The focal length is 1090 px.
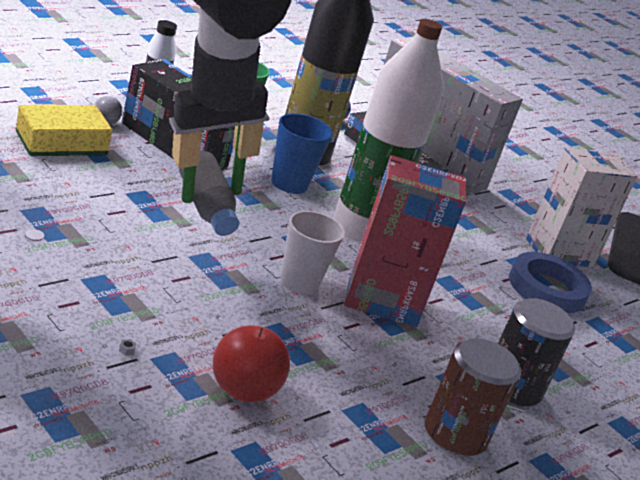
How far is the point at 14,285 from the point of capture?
121.4cm

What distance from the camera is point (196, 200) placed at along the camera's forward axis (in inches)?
49.23

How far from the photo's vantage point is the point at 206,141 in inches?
59.18

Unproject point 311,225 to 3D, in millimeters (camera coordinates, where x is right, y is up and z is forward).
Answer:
(-11, 18, 1362)

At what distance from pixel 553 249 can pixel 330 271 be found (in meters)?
0.362

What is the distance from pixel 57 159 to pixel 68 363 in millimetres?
424

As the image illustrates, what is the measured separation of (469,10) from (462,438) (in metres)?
1.572

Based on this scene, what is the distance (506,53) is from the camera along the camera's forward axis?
2.337 m

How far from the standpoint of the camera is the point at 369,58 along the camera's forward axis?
82.48 inches

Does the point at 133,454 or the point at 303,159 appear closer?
the point at 133,454

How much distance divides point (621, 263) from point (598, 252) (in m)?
0.053

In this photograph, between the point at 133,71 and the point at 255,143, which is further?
the point at 133,71

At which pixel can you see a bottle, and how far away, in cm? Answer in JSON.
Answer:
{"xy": [393, 124], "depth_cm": 140.4}

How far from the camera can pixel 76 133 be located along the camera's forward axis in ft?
4.817

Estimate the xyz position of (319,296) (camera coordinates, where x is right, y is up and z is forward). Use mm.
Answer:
(-1, -71, 1358)

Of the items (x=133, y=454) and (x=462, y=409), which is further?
(x=462, y=409)

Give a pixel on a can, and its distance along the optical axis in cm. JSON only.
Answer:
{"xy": [536, 346], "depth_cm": 122.5}

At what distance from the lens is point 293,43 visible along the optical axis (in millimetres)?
2055

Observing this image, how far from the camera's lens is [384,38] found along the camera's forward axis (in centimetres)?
221.2
